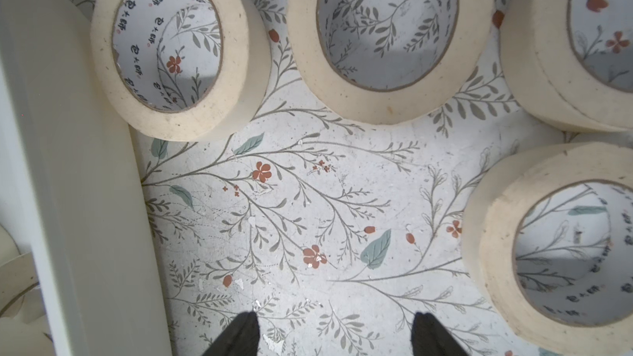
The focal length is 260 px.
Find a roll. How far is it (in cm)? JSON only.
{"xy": [388, 16], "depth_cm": 18.4}
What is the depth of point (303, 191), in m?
0.207
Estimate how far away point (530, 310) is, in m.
0.159
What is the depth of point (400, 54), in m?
0.186
